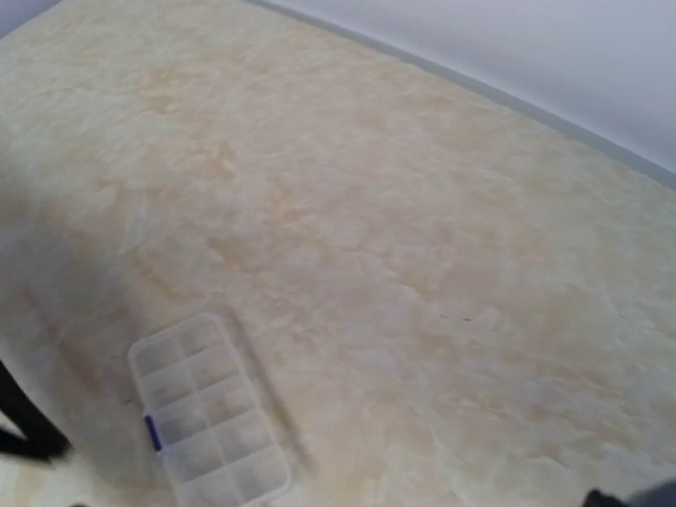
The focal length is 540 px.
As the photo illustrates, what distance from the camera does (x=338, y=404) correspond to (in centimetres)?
33.2

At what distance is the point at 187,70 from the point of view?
0.545 meters

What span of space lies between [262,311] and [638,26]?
0.371m

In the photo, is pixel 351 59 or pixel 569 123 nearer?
pixel 569 123

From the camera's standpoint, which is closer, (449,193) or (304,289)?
(304,289)

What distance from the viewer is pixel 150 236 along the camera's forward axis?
41.9cm

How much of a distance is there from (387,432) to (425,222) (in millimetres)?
165

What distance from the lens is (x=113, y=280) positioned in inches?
15.60

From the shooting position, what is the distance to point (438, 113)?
0.479m

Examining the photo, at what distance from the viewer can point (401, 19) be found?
1.783 ft

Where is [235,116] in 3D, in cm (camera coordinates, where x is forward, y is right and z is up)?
(49.5, -9.2, 12.9)

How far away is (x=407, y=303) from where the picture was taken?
370 millimetres

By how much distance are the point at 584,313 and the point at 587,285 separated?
2.4cm

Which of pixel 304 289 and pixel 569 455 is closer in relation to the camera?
pixel 569 455

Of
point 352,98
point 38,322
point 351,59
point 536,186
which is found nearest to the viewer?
point 38,322

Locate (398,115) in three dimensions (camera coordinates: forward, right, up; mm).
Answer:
(480, 60, 126)

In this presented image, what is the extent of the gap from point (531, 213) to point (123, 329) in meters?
0.321

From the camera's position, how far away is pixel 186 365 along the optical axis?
353 mm

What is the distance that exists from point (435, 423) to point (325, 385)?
0.240ft

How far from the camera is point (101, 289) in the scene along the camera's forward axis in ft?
1.286

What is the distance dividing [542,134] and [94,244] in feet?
1.299

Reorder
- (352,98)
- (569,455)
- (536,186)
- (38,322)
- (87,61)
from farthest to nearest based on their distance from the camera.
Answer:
(87,61) > (352,98) > (536,186) > (38,322) > (569,455)

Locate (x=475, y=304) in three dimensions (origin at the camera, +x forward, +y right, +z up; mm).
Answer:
(366, 99, -35)
